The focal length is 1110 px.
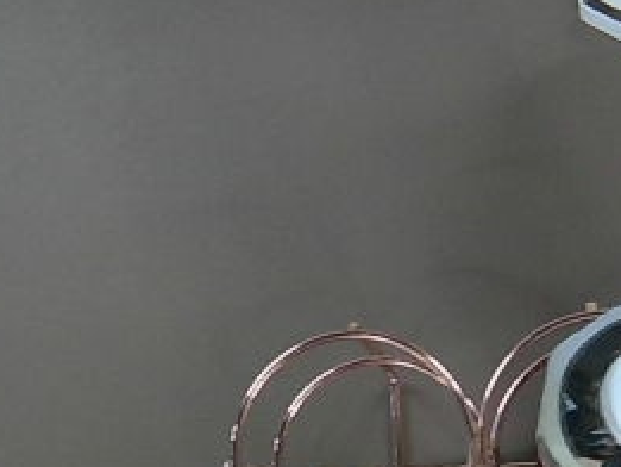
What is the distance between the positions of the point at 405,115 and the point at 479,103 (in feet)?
0.111

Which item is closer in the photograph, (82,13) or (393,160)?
(393,160)

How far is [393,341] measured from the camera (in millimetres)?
476

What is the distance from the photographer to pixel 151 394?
1.647ft

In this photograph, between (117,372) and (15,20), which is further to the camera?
(15,20)

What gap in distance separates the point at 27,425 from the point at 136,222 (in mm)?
107

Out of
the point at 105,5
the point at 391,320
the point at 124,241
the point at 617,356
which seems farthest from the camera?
the point at 105,5

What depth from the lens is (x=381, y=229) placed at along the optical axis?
49.9 cm

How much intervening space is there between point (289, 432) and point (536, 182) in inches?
6.12

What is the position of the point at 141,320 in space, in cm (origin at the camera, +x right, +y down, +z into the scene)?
(-7.8, 4.0, 51.3)

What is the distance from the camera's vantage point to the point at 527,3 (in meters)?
0.514

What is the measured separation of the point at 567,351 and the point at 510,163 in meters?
0.133

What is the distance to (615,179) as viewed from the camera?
1.581 ft

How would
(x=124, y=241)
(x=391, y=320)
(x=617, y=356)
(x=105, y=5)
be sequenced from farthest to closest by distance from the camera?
(x=105, y=5), (x=124, y=241), (x=391, y=320), (x=617, y=356)

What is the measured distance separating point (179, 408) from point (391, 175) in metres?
0.143

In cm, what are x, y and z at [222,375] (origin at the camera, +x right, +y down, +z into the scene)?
(-4.0, 6.4, 49.7)

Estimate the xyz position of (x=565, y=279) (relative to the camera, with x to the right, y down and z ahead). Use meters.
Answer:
(0.110, 0.020, 0.475)

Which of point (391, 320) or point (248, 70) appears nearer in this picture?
point (391, 320)

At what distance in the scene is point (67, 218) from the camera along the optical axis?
1.760ft

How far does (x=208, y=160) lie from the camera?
52.8cm

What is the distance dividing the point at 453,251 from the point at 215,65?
149 mm

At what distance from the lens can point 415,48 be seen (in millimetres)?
520

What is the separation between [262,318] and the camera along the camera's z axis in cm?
50.1
